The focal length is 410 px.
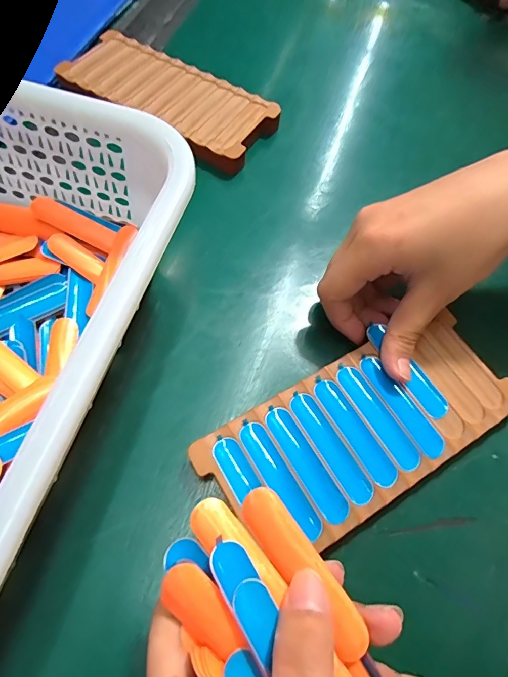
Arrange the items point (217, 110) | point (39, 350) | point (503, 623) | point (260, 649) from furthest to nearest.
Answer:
1. point (217, 110)
2. point (39, 350)
3. point (503, 623)
4. point (260, 649)

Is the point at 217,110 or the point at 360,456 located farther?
the point at 217,110

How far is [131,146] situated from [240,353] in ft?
0.431

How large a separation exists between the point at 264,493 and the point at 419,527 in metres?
0.107

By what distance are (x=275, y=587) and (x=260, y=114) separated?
1.051 feet

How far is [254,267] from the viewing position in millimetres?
277

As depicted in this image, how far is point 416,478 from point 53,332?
0.710 ft

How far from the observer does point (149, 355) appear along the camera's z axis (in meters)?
0.238

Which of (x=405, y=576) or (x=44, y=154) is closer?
(x=405, y=576)

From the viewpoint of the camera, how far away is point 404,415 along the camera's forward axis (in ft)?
0.728

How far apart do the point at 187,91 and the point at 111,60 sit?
74 millimetres

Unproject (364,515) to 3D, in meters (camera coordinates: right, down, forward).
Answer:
(0.054, 0.087, 0.198)

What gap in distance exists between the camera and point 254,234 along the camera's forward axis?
29.0cm

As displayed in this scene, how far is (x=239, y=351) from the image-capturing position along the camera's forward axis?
0.248 m

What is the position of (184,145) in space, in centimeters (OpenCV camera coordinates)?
(-3.6, -9.9, 20.7)

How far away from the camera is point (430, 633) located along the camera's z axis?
188 mm

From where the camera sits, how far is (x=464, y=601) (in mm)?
196

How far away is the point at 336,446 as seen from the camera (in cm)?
21.2

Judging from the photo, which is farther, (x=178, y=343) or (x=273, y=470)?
(x=178, y=343)

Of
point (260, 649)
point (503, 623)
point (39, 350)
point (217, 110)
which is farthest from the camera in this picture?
point (217, 110)

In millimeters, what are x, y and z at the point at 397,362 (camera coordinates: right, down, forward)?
(79, 13, 224)

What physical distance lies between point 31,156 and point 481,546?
1.097 ft

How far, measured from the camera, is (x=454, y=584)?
199mm
